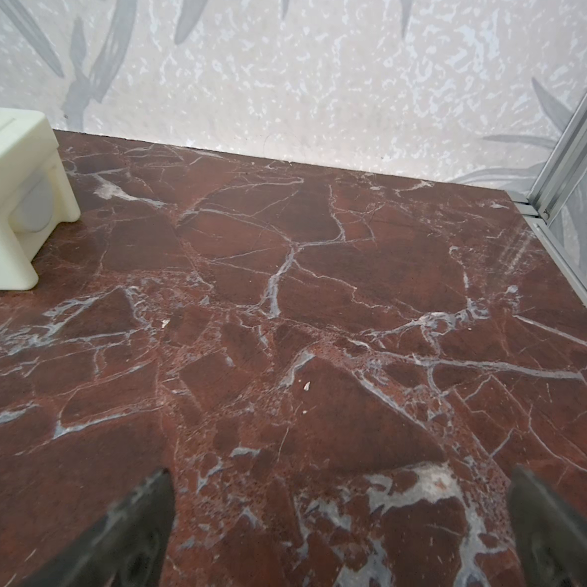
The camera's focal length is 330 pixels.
Question: Am I to the right of the wallpaper at column 387, row 82, meaning I should slide left? Reply YES or NO.
Answer: NO.

Question: Report the depth value at the wallpaper at column 387, row 82. Use a full sentence.
Answer: The depth of the wallpaper at column 387, row 82 is 38.6 centimetres.

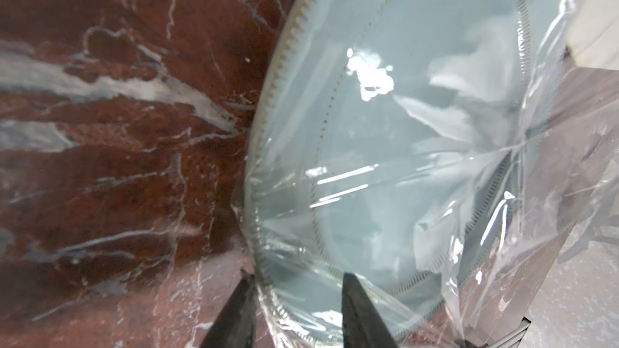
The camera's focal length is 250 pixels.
Question: Am I to the right of the plastic wrap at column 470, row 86, meaning I should slide left? Reply YES or NO.
Answer: NO.

Question: Report the depth value at the plastic wrap. Use a full sentence.
Answer: The depth of the plastic wrap is 12.7 centimetres.

